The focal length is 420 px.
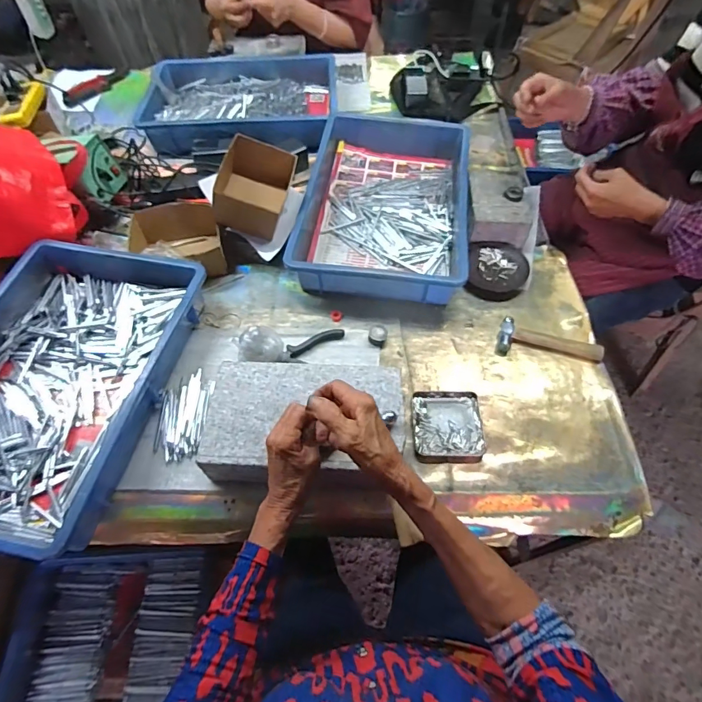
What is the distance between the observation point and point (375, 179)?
0.895m

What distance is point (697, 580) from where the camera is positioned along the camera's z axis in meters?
0.968

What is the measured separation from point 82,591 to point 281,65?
124.9 centimetres

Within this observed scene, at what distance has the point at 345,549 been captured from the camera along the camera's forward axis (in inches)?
40.43

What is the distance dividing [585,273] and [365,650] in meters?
0.711

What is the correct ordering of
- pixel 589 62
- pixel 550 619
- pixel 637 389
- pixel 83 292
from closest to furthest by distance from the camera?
1. pixel 550 619
2. pixel 83 292
3. pixel 637 389
4. pixel 589 62

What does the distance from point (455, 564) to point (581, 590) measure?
808 millimetres

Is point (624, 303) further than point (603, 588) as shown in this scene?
No

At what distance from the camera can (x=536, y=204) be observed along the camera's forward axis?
2.710ft

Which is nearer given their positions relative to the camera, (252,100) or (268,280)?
(268,280)

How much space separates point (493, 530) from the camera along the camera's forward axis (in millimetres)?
545

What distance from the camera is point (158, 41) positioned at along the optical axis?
1.777 meters

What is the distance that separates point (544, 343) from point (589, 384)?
0.285ft

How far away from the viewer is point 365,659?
425 millimetres

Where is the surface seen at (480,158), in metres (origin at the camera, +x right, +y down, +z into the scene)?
(0.293, -0.434, 0.954)

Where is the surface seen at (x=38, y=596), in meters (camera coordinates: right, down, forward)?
(-0.523, 0.411, 0.708)

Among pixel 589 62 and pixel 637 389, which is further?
pixel 589 62

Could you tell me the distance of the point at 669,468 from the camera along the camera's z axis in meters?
1.105

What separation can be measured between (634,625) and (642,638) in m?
0.026

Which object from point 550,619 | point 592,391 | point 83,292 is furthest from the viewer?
point 83,292

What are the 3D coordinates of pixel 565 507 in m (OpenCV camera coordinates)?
(0.278, 0.202, 0.548)

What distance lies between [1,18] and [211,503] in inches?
72.66

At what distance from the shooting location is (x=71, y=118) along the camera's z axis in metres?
1.074
